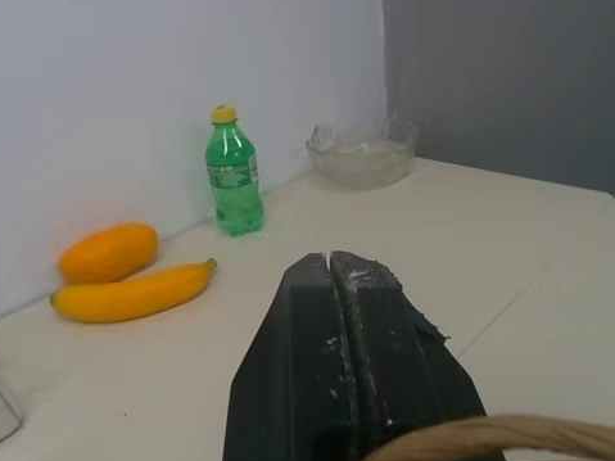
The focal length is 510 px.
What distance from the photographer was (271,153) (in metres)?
0.74

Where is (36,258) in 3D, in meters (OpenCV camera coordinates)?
(-0.298, 0.031, 0.546)

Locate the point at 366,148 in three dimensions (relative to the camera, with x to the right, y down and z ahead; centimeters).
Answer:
(9.6, -13.5, 83.3)

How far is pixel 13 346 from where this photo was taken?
49.2 cm

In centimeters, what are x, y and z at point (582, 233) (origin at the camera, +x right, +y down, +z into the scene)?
(29.6, 0.3, 55.5)

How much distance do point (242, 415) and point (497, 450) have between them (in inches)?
1.25

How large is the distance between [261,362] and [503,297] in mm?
445

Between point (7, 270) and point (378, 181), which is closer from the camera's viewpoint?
point (7, 270)

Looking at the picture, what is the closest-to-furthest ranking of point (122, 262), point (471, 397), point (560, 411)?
point (471, 397) < point (560, 411) < point (122, 262)

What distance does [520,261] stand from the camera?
1.706 ft

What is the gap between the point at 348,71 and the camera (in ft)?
2.64

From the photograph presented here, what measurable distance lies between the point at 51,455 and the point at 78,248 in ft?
0.79

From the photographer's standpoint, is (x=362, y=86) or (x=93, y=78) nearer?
(x=93, y=78)

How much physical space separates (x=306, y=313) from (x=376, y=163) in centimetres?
66.3

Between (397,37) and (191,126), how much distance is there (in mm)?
387

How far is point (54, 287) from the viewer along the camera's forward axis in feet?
1.86

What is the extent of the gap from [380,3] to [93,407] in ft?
2.34

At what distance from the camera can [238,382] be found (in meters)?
0.07

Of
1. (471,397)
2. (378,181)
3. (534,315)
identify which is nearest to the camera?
(471,397)

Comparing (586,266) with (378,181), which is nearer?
(586,266)

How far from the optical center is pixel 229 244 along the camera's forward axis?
2.062 feet

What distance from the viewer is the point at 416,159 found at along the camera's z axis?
0.81 meters

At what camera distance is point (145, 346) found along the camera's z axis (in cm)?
47.2
